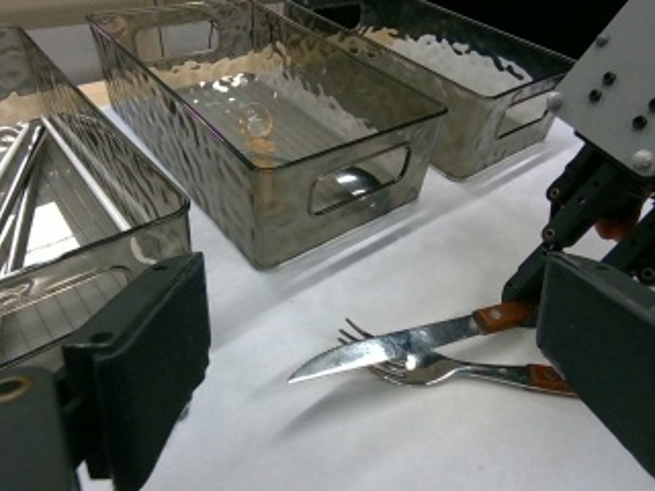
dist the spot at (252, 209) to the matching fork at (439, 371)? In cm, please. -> 13.3 cm
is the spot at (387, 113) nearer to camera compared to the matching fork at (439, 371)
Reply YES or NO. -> NO
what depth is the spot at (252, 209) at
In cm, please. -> 24.6 cm
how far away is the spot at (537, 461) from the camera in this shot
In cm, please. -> 20.6 cm
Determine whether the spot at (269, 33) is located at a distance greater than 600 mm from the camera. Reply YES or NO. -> NO
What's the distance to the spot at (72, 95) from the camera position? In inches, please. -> 11.0 in
